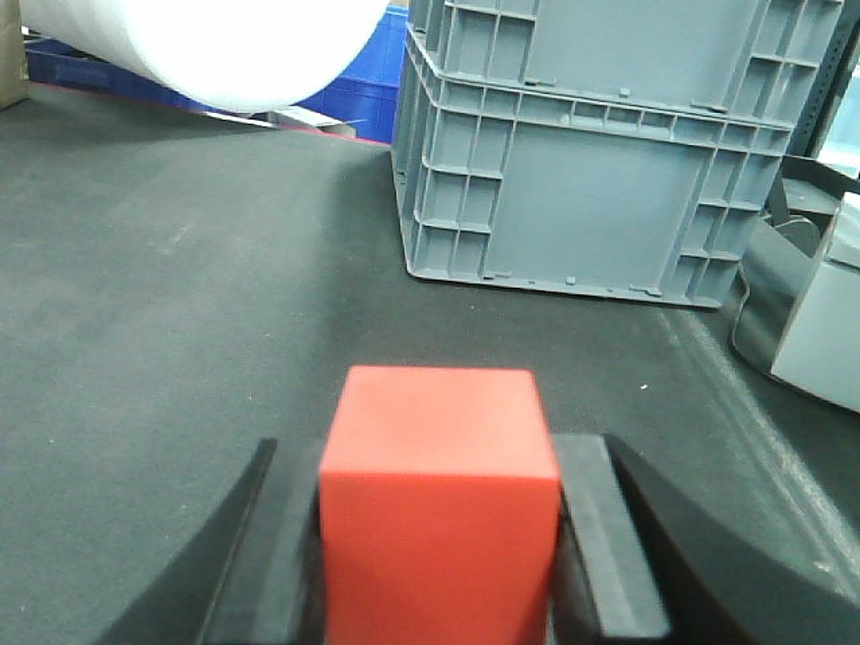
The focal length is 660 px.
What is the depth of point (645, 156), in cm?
73.1
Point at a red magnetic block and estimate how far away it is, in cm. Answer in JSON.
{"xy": [440, 499], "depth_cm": 8.8}
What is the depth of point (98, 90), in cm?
131.9
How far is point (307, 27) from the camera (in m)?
1.182
